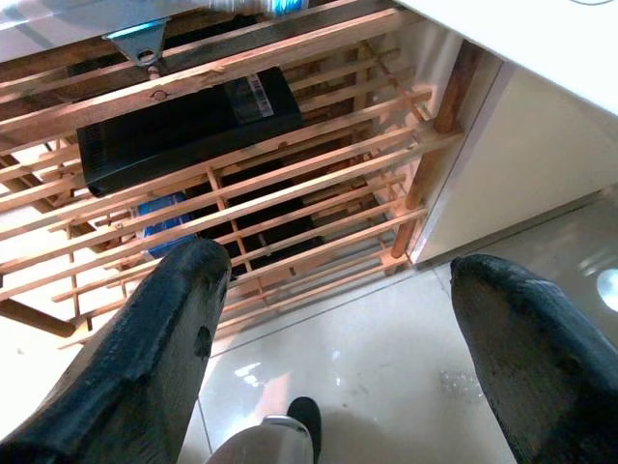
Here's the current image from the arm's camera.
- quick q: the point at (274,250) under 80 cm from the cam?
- Yes
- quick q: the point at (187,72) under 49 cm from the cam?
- Yes
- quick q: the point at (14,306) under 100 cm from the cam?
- Yes
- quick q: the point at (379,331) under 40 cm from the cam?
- No
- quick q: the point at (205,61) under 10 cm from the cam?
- No
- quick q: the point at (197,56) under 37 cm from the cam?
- Yes
